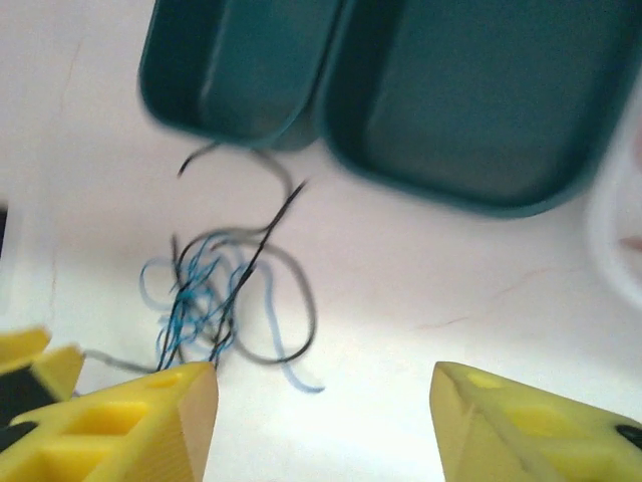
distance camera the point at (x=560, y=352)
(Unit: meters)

0.24 m.

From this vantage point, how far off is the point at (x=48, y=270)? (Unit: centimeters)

About 46 cm from the camera.

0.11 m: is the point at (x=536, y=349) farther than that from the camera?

Yes.

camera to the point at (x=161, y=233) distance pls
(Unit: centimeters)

It's roughly 39 cm from the lens.

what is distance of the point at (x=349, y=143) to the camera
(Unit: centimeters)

I'd estimate 28 cm.

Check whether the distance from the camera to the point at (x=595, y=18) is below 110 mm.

No.

